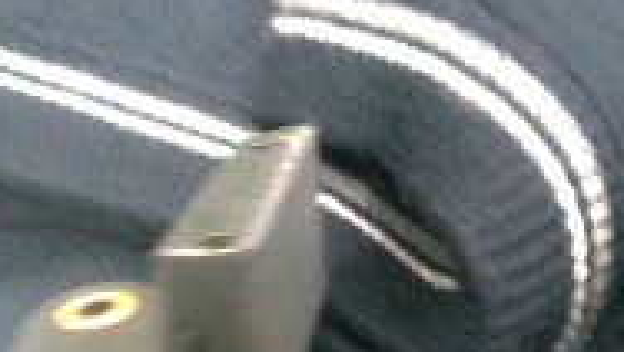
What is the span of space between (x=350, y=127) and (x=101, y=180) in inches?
1.76

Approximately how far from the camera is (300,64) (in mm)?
130

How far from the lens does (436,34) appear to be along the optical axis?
4.56 inches

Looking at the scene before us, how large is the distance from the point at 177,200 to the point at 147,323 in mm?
55

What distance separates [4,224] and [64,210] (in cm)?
1.4

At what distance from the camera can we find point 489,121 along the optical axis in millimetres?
108

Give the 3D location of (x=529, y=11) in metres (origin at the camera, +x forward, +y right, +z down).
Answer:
(0.121, 0.037, -0.028)

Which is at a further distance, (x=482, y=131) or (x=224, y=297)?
(x=482, y=131)

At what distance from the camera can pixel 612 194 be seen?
110mm

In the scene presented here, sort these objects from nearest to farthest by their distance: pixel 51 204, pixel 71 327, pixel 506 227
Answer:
pixel 71 327 → pixel 506 227 → pixel 51 204

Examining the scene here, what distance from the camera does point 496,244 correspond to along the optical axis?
0.10 meters

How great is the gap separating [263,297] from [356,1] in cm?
6.0

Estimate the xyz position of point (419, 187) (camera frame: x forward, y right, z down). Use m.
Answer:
(0.113, 0.017, 0.002)

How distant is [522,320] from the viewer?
10.3 cm

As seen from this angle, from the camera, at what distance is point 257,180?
0.10 metres

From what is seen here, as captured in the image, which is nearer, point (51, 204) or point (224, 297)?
point (224, 297)

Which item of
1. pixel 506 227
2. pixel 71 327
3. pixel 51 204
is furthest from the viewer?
pixel 51 204

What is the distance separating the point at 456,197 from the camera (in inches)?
4.27

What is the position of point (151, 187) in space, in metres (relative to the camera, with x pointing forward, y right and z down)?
(0.133, -0.027, 0.002)

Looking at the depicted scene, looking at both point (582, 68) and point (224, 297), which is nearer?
point (224, 297)

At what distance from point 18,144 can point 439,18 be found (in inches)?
3.05

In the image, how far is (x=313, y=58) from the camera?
128 mm

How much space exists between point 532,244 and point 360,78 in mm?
40
